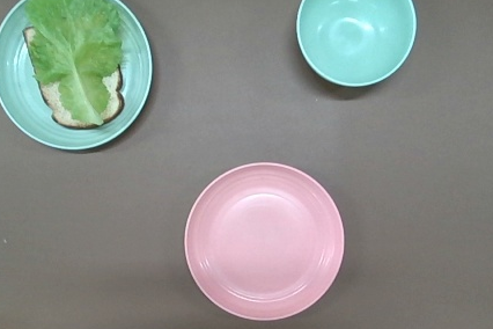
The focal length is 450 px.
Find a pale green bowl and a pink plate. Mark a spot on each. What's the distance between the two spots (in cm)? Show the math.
Pale green bowl: at (358, 12), depth ≈ 54.3 cm
Pink plate: at (265, 229), depth ≈ 58.1 cm
Gap in the image plane ≈ 28.8 cm
Depth gap = 58.1 − 54.3 = 3.8 cm
Straight-line distance = √(gap in the image plane² + depth gap²) = √(28.8² + 3.8²) = 29.0 cm
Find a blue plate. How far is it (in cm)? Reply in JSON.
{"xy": [15, 85], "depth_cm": 56.6}
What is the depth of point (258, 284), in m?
0.583
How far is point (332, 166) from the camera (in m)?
0.574
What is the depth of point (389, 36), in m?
0.535
